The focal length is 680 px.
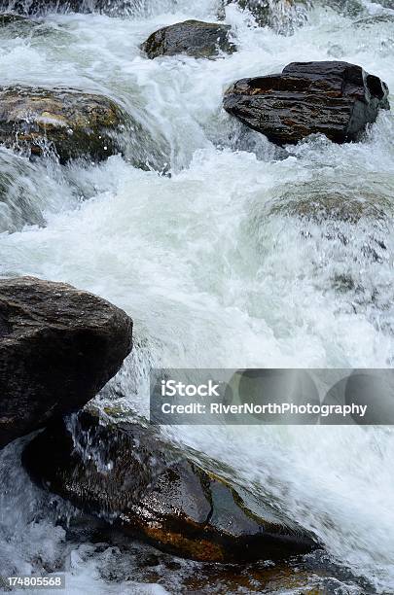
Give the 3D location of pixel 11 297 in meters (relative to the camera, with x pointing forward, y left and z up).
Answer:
(3.48, 0.95, 0.00)

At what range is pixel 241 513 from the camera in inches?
142

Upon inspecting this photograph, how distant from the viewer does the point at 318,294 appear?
5977mm

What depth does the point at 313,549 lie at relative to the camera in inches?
142

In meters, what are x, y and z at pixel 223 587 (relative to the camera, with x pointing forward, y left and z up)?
(3.31, -0.13, -1.41)

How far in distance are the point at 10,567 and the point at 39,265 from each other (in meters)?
2.86

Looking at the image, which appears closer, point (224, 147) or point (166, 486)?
point (166, 486)

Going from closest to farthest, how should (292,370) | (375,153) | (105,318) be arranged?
1. (105,318)
2. (292,370)
3. (375,153)

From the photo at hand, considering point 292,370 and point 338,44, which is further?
point 338,44

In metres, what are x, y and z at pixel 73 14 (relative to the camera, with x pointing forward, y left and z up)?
(12.27, 2.23, 5.12)

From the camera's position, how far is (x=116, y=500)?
368 centimetres

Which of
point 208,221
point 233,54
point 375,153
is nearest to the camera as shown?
point 208,221

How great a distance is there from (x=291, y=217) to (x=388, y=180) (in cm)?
153

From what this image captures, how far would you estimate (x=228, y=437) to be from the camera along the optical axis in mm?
4453

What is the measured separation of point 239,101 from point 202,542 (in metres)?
6.55

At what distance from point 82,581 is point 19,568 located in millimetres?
338

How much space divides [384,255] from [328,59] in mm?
5622

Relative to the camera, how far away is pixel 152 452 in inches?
151

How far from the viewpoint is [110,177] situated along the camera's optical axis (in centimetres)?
778

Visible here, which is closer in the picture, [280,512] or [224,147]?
[280,512]

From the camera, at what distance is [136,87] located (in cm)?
934

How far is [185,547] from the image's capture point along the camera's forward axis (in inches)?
138

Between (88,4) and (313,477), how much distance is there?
1069 cm
